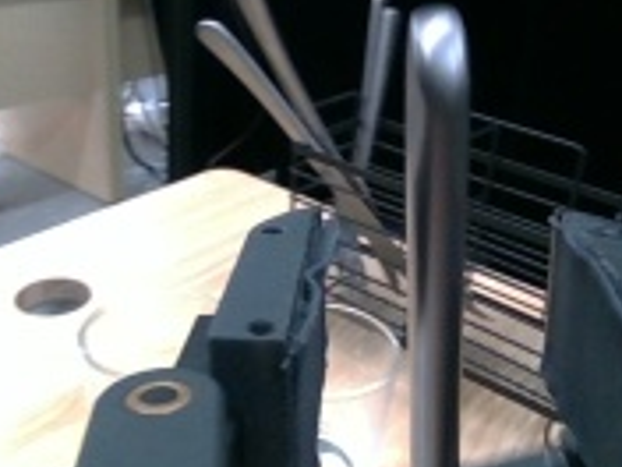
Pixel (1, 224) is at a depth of 200.9 cm.
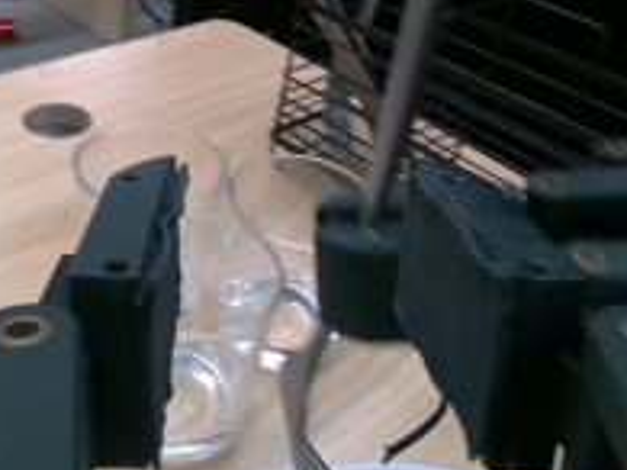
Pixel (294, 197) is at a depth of 35.9 cm.
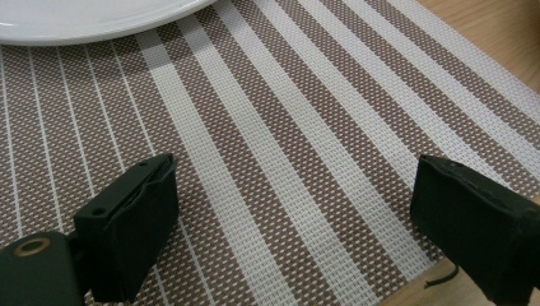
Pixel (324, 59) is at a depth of 13.5 cm.
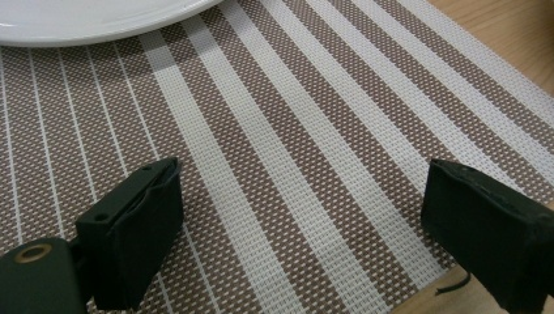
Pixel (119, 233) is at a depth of 5.9 cm.
